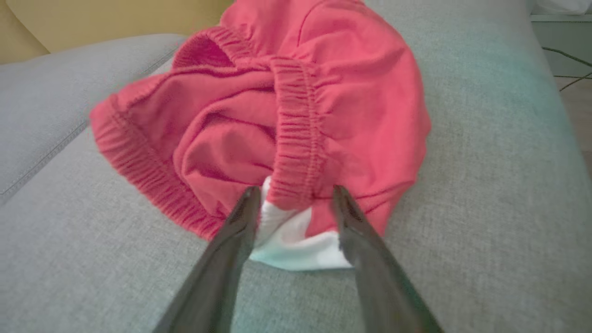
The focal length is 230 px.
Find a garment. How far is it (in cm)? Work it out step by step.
Position in the image: (351, 83)
Opposite edges: (174, 222), (408, 46)
Span in the image = √((408 - 174)² + (222 - 46)²) = 293 px
True span ≈ 13.7 cm
Distance from the camera = focal length × true span / span in the image = 230 × 13.7 / 293 = 10.8 cm
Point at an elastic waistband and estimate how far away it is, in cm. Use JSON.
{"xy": [296, 152], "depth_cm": 9.2}
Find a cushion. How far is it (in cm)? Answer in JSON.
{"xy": [485, 194], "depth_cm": 11.5}
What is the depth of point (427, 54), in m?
0.193
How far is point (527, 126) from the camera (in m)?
0.138
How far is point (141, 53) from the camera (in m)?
0.502
